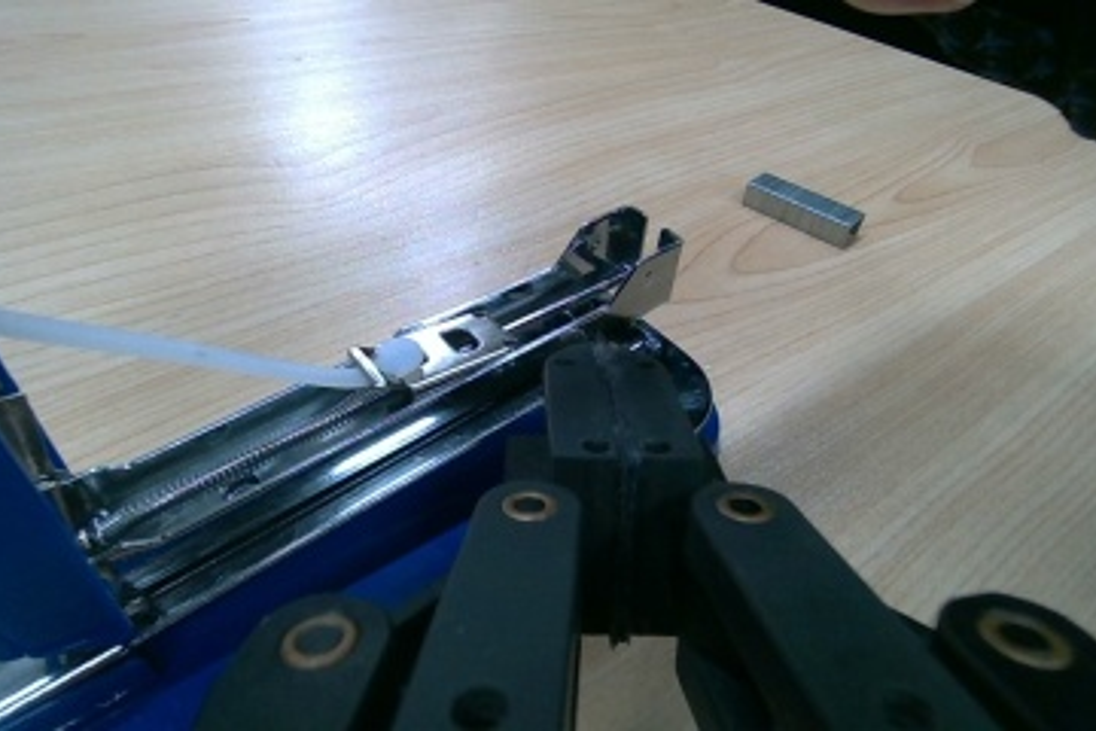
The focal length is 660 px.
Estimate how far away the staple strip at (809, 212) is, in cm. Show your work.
Actual size ≈ 3.7 cm
Edges: (747, 186), (857, 232)
Size in pixels = sqrt((857 - 747)^2 + (232 - 186)^2) = 119 px
Distance = focal length * actual size / size in pixels = 660 * 3.7 / 119 = 20.5 cm
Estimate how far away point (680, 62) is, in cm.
32.6
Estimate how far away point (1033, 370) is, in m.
0.166
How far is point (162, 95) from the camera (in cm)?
25.0
